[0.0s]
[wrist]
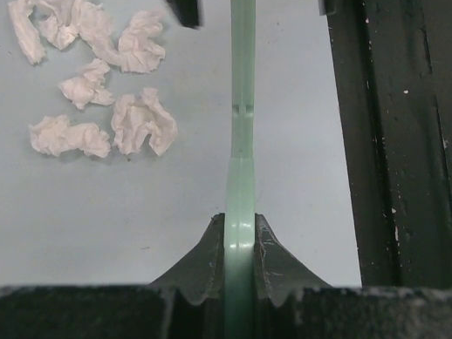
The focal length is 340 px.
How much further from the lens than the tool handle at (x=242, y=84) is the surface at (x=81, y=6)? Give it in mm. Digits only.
296

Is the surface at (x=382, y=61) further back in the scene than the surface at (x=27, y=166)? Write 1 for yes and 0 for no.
0

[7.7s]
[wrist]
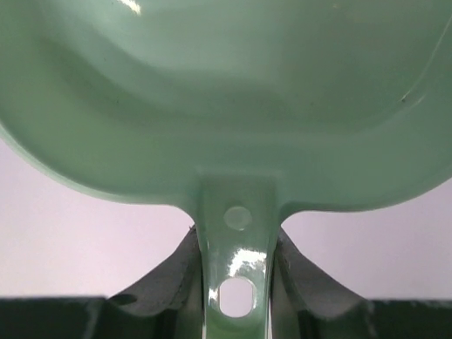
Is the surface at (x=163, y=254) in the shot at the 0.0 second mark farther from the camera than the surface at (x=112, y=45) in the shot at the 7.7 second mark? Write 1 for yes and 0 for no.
1

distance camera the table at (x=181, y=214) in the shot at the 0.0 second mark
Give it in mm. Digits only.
396

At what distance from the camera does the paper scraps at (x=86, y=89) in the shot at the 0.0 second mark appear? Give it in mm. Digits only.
418

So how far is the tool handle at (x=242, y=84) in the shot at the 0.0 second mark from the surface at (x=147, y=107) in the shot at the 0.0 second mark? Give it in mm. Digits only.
297

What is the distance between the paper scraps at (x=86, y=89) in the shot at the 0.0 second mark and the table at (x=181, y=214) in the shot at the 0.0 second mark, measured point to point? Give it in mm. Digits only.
191

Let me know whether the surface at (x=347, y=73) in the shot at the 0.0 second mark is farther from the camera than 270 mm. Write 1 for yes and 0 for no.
1

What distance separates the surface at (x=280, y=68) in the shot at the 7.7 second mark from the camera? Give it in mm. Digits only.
116

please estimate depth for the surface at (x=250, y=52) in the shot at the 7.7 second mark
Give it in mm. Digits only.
115

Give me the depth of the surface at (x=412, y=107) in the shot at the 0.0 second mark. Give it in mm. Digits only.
355

